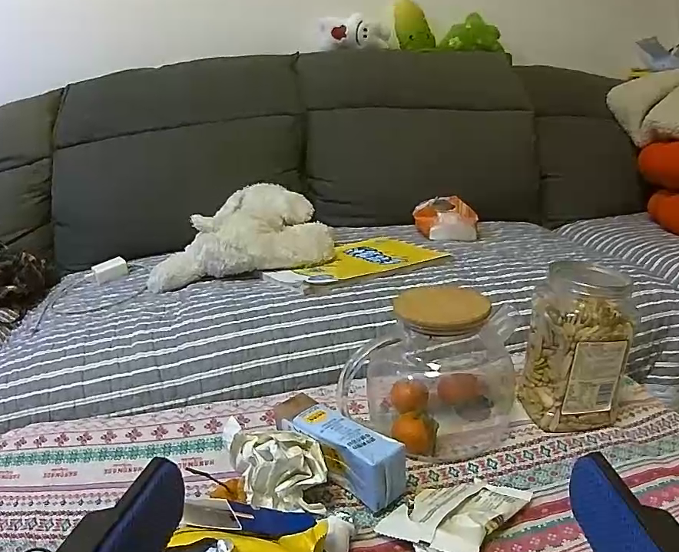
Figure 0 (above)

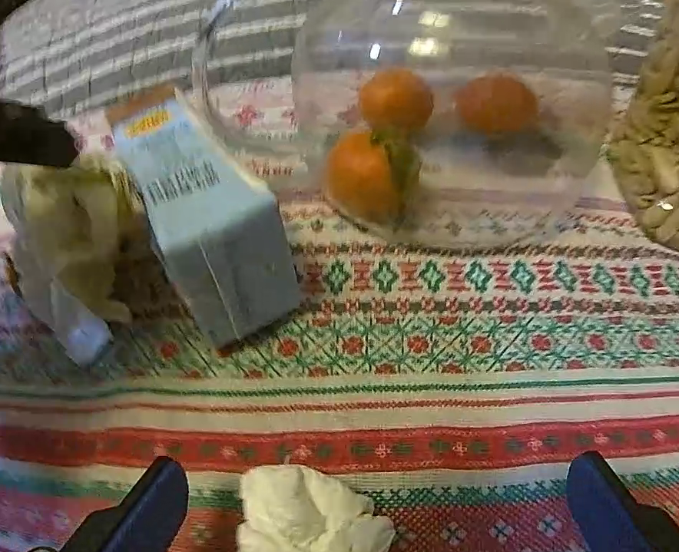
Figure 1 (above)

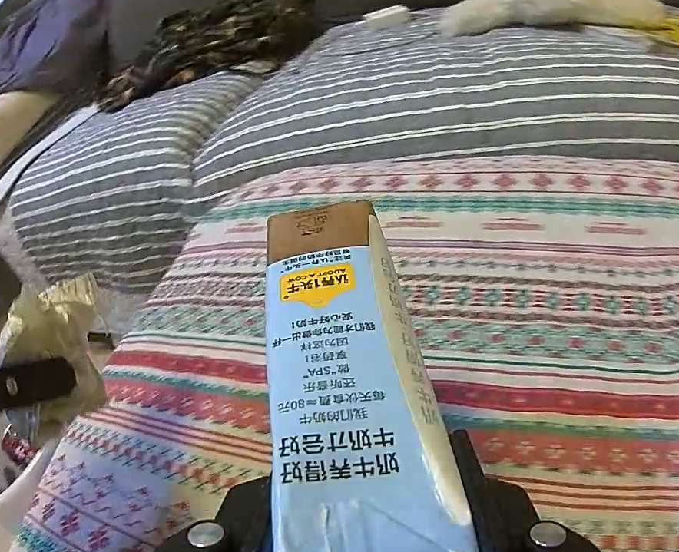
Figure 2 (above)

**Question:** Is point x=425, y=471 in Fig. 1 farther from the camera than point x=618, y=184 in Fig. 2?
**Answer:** Nope.

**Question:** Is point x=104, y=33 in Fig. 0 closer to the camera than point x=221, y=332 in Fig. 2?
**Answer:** Nope.

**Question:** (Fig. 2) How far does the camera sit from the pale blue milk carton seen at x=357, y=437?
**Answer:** About 8.7 cm.

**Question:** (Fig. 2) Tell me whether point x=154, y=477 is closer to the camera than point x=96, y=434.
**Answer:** Yep.

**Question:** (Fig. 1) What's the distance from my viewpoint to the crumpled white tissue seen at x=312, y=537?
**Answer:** About 10.1 cm.

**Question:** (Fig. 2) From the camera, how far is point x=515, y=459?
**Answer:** About 18.7 cm.

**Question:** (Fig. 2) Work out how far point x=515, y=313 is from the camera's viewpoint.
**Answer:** About 25.0 cm.

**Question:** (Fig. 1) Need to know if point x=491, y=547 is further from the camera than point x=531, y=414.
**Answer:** Nope.

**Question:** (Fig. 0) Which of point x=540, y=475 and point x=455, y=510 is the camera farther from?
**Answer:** Point x=540, y=475.

